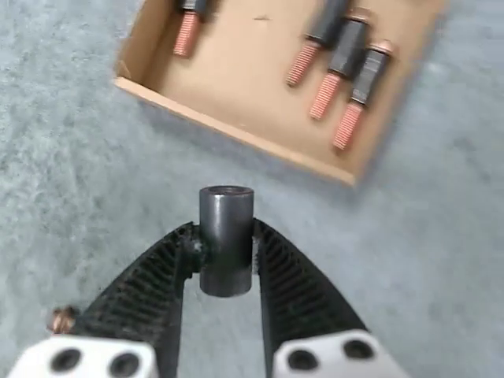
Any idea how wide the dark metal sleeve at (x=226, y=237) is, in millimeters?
It measures about 18 mm.
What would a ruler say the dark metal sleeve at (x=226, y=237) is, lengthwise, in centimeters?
Best guess, 4 cm.
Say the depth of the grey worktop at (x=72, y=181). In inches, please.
Looks like 10 in.
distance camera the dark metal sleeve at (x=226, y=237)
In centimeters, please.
That's 12 cm.
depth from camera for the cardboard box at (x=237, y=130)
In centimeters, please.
It's roughly 21 cm from the lens.
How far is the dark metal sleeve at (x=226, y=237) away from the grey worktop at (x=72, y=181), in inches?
Looks like 7 in.
